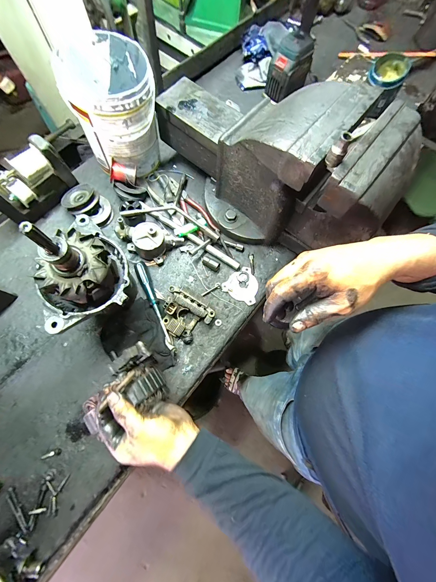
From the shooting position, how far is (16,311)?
496 mm

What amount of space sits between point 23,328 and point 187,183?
1.643ft

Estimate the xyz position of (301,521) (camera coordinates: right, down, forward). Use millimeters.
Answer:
(95, 262, 265)

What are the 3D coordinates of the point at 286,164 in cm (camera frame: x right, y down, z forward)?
(10.0, -18.2, 33.7)

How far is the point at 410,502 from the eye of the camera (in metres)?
0.156

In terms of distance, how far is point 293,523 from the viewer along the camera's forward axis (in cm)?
26.2

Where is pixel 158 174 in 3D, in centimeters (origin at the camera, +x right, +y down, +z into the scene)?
(-15.7, -30.7, 61.5)

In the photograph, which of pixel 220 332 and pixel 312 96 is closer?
pixel 312 96

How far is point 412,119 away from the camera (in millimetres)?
349

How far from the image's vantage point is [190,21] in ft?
2.738

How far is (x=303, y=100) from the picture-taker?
376mm

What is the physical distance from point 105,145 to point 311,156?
0.434 m

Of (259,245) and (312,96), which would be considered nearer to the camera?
(312,96)

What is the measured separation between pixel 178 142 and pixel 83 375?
0.558 meters

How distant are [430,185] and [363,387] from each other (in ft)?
5.601

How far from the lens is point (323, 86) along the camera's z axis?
1.242 feet

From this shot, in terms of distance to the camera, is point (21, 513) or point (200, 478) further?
point (21, 513)

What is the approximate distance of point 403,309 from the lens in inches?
11.73

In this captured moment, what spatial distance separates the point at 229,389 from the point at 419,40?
5.203 ft

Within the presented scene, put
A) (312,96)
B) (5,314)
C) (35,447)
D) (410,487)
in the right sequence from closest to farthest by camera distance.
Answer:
1. (410,487)
2. (312,96)
3. (35,447)
4. (5,314)

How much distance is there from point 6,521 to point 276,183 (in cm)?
74.6

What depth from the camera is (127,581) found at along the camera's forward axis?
3.312 ft

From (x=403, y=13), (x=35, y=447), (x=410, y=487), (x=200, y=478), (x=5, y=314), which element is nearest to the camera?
(x=410, y=487)
